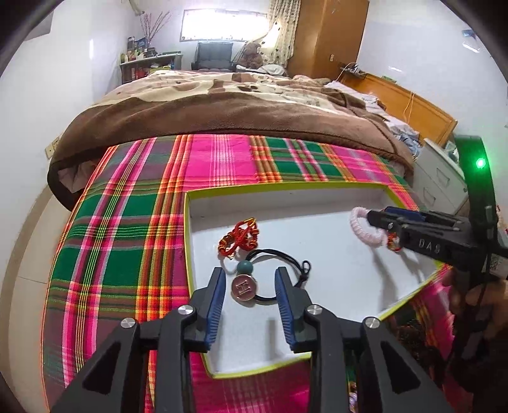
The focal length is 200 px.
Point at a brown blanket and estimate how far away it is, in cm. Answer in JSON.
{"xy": [168, 102], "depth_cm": 53.5}
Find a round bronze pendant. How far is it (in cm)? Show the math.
Location: (244, 286)
Endpoints: (244, 274), (244, 301)
Size in pixels = 301 - 274 = 27 px
Actual size: about 2.1 cm
Distance from the camera = focal length * actual size / size in pixels = 200 * 2.1 / 27 = 15.6 cm
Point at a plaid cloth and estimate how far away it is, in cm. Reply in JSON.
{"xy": [119, 264], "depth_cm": 14.5}
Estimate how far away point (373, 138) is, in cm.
70.8
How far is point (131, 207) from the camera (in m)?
0.189
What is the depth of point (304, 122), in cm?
64.2
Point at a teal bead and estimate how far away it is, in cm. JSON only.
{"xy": [244, 267], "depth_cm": 15.0}
